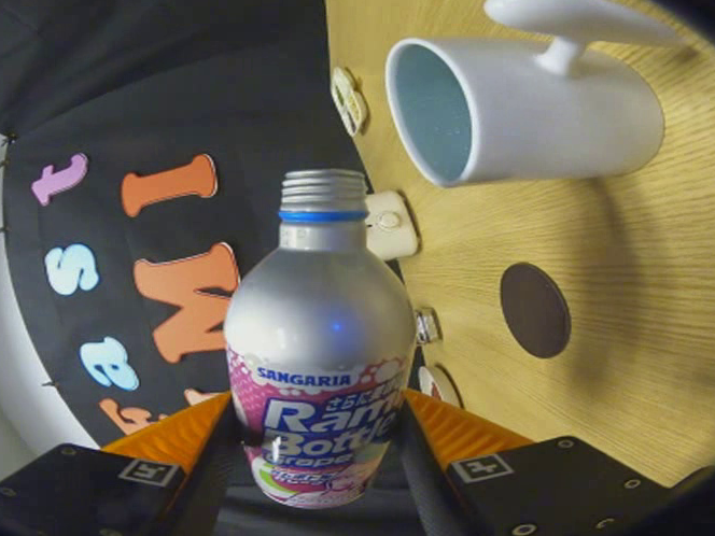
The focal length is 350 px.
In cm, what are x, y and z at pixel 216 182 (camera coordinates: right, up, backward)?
(-36.2, 26.1, -84.6)

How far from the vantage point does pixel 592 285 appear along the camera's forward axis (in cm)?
19.2

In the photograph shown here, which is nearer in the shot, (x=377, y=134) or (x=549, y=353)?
(x=549, y=353)

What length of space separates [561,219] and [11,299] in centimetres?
176.3

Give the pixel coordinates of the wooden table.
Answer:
(683, 299)

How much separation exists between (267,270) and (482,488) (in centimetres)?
9.3

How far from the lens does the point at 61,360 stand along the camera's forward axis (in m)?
0.827

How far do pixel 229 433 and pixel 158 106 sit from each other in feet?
3.347

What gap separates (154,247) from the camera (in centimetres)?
84.2

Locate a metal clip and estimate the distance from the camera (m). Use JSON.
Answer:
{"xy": [429, 326], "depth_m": 0.599}

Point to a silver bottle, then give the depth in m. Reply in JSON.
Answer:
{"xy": [318, 321], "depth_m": 0.093}

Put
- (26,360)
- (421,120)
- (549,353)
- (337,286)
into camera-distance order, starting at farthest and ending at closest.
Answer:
(26,360) > (549,353) > (421,120) > (337,286)

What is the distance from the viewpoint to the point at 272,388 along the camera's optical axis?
0.096 m

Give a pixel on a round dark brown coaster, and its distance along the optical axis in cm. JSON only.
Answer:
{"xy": [533, 309], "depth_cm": 27.9}

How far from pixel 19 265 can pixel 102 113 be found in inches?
25.80

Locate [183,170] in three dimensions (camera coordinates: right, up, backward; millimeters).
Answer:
(-458, 305, -831)

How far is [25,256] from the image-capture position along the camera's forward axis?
779mm

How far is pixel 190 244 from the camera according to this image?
855 mm

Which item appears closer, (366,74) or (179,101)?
(366,74)

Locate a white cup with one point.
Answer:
(533, 123)

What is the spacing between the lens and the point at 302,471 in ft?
0.355

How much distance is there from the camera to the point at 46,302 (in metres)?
0.802
